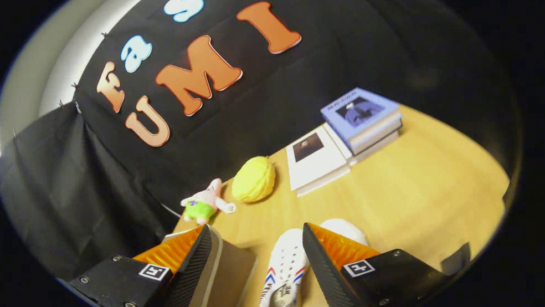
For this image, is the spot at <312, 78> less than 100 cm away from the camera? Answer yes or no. Yes.
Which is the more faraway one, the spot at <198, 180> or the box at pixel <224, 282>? The spot at <198, 180>.
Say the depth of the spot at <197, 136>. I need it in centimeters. 85.3 cm.
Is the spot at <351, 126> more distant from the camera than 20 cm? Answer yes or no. Yes.
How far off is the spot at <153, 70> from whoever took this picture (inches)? 26.2 in.
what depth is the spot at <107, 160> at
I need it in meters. 0.839 m.
